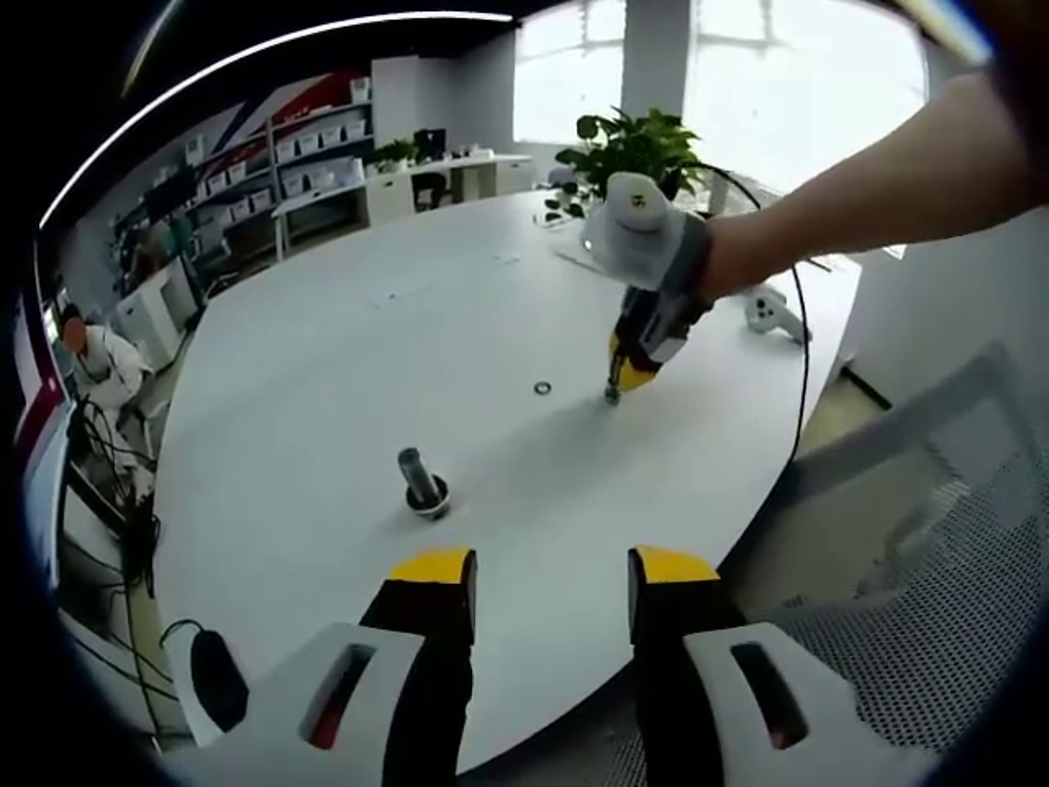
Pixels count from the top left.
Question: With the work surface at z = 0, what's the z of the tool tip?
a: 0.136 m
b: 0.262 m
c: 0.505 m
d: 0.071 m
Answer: a

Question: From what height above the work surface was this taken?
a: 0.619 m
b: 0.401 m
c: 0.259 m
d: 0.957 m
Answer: c

